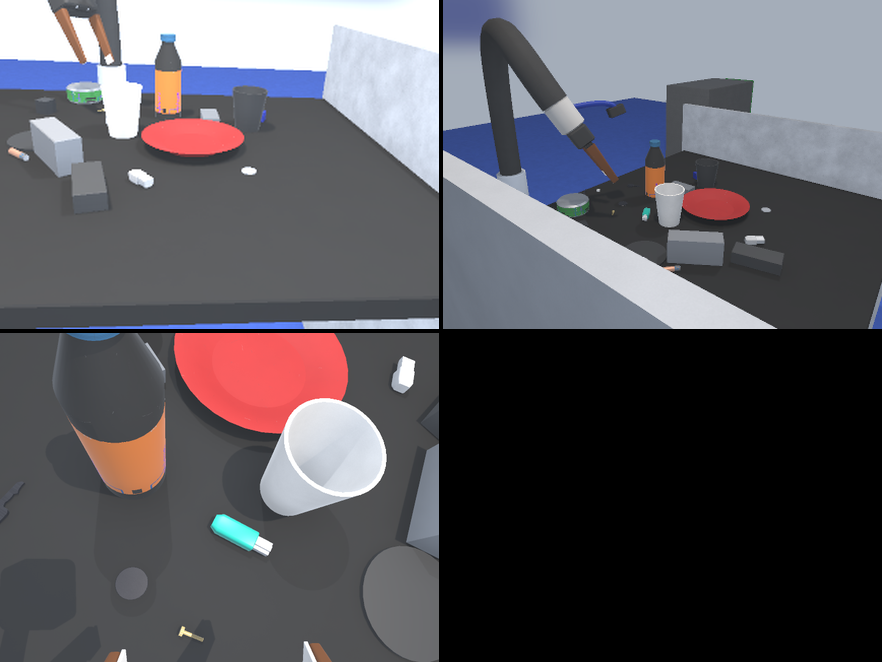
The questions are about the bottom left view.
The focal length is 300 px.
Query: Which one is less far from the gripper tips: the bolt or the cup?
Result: The bolt.
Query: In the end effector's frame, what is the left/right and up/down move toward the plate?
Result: Right 2.2 in; up 6.3 in.
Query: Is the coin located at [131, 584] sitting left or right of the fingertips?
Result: Left.
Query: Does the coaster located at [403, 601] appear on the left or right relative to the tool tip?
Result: Right.
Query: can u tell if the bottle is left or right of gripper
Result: Left.
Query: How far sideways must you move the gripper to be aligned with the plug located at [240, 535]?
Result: Right 0.9 in.
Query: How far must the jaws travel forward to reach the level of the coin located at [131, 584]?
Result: 4.1 in.
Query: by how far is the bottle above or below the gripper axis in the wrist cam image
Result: Up 4.5 in.
